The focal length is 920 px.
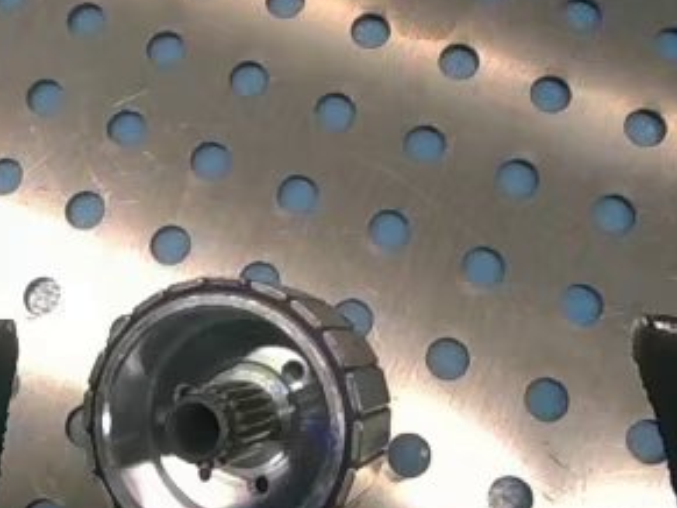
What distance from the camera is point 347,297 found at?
0.16 metres

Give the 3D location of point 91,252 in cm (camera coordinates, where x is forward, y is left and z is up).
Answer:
(15.9, 4.4, 0.0)

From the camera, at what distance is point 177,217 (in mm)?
162

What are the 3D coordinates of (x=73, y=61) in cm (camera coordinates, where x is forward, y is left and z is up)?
(16.9, 5.0, 3.6)

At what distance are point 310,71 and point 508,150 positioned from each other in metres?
0.04

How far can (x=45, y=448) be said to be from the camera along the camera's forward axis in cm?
15.0

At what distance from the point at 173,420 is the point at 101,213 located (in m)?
0.05

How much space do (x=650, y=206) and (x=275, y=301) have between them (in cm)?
7.2

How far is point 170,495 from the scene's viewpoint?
0.12 m

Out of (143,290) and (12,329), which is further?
(143,290)

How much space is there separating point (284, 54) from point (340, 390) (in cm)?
7.1

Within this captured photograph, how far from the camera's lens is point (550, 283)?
0.16 m

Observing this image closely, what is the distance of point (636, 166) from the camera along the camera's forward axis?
6.64 inches

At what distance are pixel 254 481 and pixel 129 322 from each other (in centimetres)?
2.8

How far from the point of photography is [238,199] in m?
0.16

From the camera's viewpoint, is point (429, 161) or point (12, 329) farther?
point (429, 161)

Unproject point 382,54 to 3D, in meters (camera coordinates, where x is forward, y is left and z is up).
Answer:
(0.173, -0.008, 0.037)

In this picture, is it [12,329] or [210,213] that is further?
[210,213]

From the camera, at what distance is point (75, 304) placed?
15.7 centimetres

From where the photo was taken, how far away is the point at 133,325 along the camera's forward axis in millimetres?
129

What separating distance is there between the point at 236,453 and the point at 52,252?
0.184 feet
